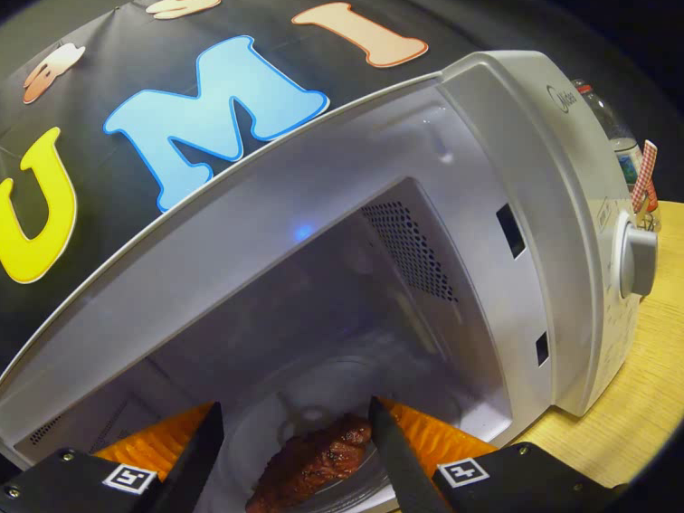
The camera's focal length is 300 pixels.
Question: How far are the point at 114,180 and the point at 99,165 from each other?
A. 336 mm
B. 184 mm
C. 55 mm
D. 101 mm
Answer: C. 55 mm

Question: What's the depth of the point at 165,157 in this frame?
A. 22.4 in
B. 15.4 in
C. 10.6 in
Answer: B. 15.4 in

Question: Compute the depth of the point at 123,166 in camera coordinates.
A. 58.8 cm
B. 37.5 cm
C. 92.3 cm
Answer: B. 37.5 cm

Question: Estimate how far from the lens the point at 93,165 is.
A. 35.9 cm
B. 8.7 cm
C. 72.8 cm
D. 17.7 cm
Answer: A. 35.9 cm

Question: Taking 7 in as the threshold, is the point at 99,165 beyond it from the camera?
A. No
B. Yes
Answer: B. Yes

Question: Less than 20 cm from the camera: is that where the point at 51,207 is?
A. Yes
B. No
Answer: B. No

